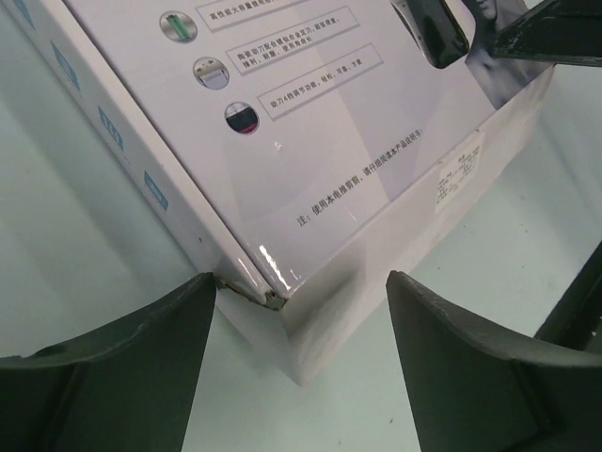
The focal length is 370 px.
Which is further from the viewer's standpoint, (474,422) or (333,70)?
(333,70)

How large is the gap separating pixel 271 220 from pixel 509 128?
18.2cm

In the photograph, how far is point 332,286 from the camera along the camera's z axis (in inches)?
5.89

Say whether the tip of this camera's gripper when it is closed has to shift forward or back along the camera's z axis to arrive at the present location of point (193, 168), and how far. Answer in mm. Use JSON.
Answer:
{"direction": "back", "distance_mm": 23}

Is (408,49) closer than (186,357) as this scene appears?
No

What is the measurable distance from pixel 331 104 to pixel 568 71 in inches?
14.40

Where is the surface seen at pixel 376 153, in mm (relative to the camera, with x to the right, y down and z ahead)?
(33, -37, 161)

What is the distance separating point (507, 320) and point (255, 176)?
0.736 feet

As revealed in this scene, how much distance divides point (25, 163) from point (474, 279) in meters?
0.266

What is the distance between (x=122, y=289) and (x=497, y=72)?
229 millimetres

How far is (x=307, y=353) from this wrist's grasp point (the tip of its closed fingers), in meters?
0.035

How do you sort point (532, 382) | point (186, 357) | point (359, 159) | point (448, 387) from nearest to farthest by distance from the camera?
point (532, 382) < point (448, 387) < point (186, 357) < point (359, 159)

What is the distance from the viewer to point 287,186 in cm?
13.9

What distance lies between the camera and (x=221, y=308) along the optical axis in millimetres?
174

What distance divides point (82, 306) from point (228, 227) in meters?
0.078

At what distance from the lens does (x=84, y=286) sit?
0.510 feet

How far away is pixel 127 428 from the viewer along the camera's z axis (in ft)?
0.246

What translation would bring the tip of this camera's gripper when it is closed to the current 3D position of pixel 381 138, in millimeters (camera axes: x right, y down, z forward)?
(37, -61, 15)

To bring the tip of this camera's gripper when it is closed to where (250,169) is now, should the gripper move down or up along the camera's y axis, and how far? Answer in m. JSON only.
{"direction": "up", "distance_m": 0.042}

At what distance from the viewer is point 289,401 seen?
0.183m

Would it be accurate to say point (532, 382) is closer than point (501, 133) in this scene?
Yes

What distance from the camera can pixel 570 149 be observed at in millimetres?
349

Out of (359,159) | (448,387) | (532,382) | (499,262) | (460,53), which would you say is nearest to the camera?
(532,382)

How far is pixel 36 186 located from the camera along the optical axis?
155 millimetres

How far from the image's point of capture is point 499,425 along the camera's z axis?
65mm

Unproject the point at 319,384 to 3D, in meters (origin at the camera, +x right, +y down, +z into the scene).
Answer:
(0.009, 0.077, 0.191)

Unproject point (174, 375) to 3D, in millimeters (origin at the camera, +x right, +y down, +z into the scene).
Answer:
(-35, 38, 100)
